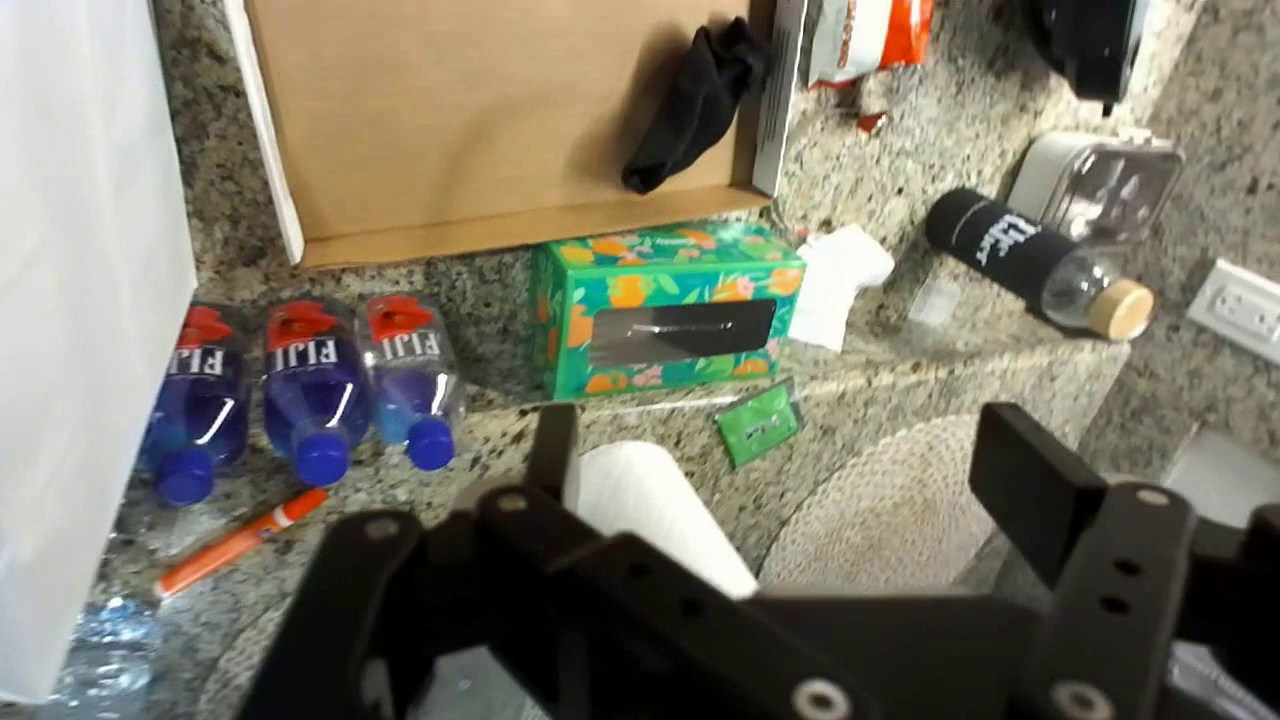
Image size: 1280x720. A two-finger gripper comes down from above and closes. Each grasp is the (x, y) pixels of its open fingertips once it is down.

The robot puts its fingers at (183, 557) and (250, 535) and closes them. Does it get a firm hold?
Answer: No

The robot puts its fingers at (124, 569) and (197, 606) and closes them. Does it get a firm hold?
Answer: No

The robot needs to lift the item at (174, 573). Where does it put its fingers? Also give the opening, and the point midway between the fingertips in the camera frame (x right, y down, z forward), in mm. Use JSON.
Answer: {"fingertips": [[208, 518], [261, 555]], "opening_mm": 51, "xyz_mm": [-292, 126, 524]}

